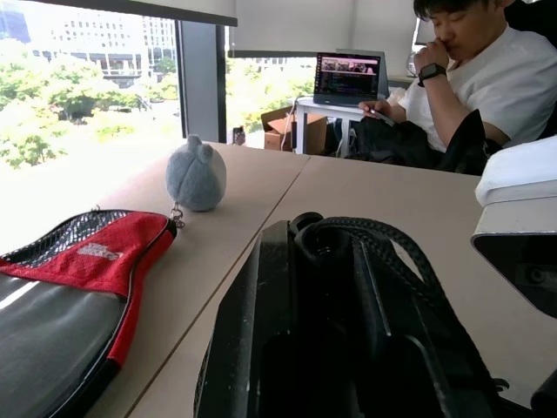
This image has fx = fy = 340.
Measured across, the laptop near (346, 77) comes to 0.215 meters.
